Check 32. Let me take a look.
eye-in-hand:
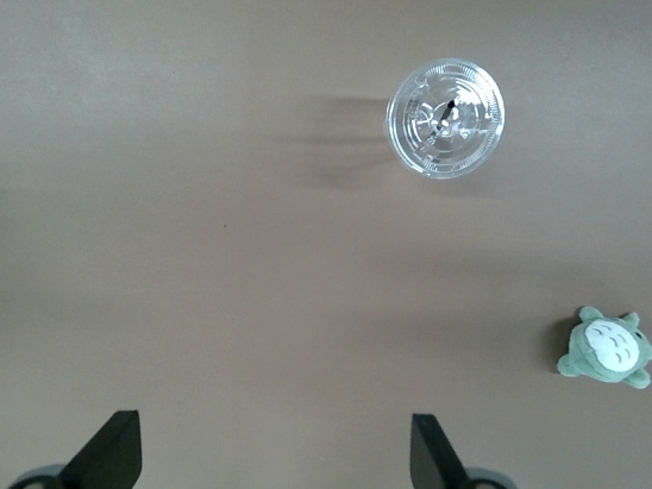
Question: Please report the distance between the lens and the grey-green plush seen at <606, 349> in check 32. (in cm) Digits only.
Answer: 54.0

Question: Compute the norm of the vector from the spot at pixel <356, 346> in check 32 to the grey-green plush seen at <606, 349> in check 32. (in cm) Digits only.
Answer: 29.2

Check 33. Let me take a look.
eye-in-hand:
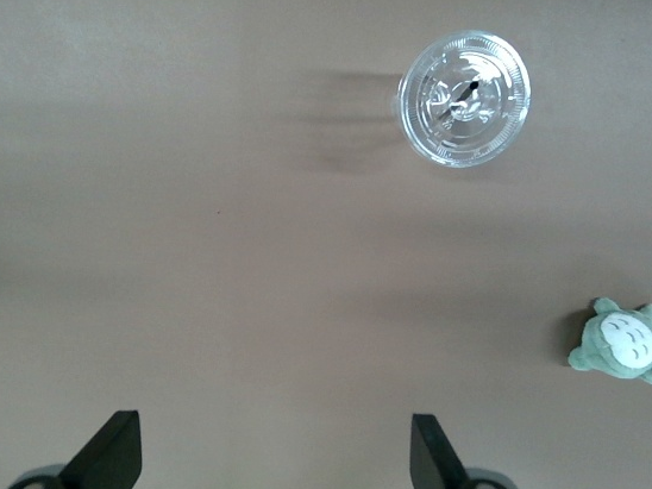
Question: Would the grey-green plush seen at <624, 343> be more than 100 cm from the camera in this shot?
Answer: No.

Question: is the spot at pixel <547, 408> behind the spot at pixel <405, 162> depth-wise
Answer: Yes.

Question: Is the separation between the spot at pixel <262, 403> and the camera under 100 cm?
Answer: Yes.

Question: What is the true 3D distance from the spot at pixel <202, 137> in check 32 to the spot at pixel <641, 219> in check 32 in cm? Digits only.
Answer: 53.6

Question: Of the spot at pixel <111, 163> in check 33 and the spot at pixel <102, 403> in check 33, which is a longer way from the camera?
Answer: spot at pixel <102, 403> in check 33

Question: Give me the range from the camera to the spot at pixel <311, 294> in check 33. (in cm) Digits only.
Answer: 53.7

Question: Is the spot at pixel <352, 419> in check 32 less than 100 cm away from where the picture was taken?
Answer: Yes.

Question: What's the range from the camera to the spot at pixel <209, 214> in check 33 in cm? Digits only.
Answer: 50.6

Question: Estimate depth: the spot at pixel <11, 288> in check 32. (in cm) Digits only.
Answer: 54.8

